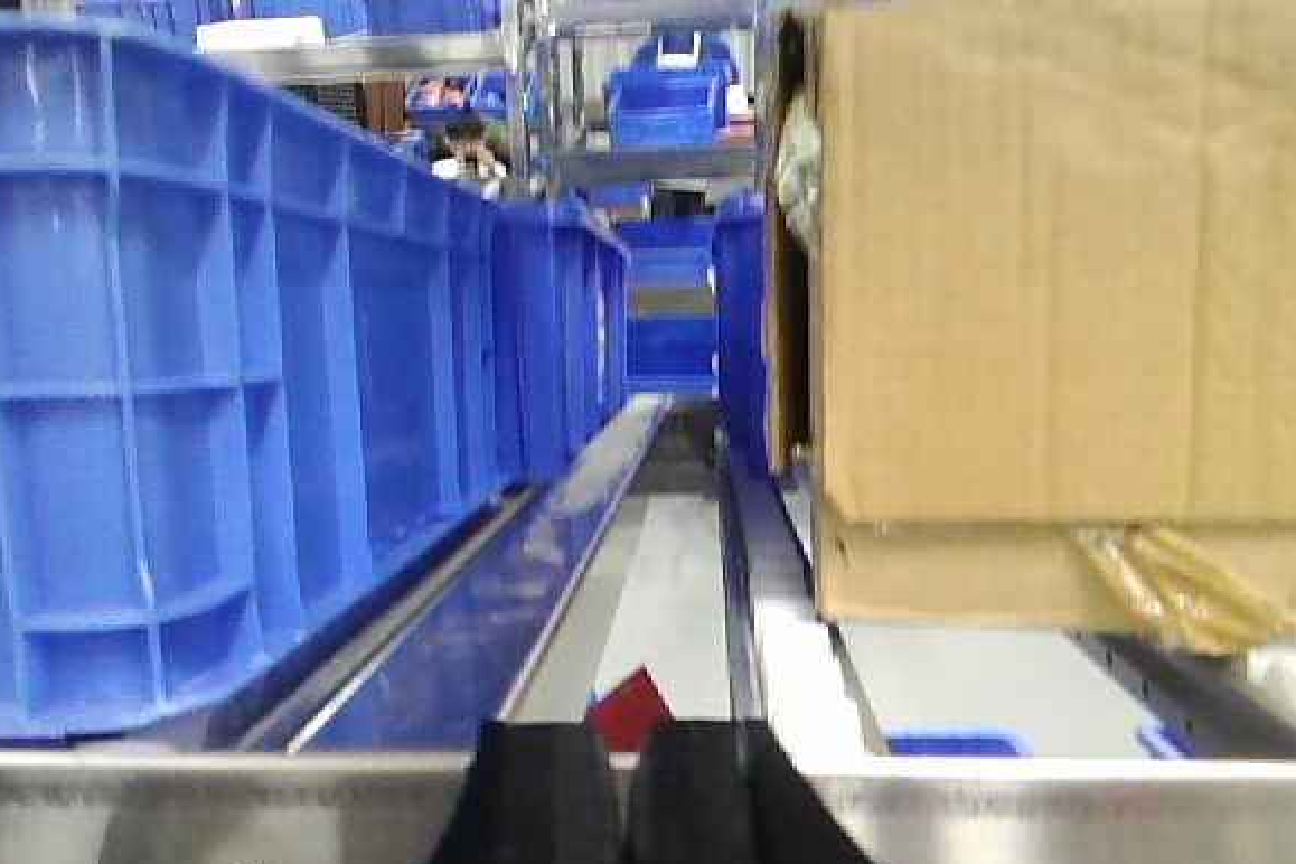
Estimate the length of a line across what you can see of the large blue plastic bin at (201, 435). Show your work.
Real span ≈ 16.1 cm
Edge pixels: (201, 59), (201, 706)
Apparent span = 706 - 59 = 647 px
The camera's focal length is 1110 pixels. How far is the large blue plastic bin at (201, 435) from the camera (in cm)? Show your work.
Distance = focal length · real span / apparent span = 1110 · 16.1 / 647 = 27.6 cm
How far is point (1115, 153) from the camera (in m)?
0.325
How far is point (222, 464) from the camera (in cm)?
30.4
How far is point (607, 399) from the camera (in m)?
0.877
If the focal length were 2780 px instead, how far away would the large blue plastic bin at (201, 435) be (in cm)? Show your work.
Distance = focal length · real span / apparent span = 2780 · 16.1 / 647 = 69.2 cm
